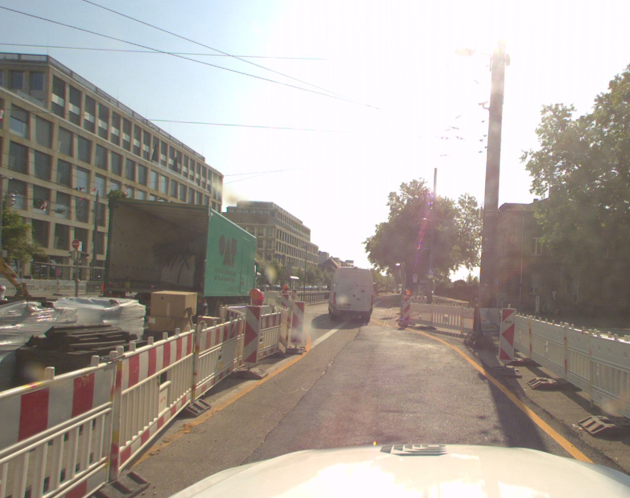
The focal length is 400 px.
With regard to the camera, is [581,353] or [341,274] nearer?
[581,353]

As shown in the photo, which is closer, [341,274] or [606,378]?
[606,378]

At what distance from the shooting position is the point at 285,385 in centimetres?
686

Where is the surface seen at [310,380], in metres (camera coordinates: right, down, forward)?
(-0.05, 2.39, 7.36)

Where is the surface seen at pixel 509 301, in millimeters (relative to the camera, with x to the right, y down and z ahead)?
(19138, 4943, 35995)

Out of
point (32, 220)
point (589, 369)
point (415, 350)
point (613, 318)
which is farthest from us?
point (32, 220)

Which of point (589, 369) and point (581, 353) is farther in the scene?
point (581, 353)

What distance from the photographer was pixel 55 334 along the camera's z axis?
5.02 m

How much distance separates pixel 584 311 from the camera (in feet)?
112

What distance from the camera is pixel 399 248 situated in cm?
5194

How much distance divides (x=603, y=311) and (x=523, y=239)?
416 inches

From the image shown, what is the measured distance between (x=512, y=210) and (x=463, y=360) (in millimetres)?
33238

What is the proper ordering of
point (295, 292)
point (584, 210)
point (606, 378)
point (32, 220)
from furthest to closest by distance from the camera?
point (32, 220), point (584, 210), point (295, 292), point (606, 378)

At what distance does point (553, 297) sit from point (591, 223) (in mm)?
11985

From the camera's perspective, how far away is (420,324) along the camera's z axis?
1734cm

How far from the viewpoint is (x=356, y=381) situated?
6.83m

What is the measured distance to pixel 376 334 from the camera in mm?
14042

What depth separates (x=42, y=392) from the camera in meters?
2.21

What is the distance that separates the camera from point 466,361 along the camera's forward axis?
312 inches

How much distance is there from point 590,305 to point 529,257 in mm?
7733

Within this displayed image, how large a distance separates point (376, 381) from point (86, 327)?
4.26 m

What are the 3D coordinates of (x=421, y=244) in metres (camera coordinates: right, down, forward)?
(15.02, -0.81, 54.28)

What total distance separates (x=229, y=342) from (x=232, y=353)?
209mm
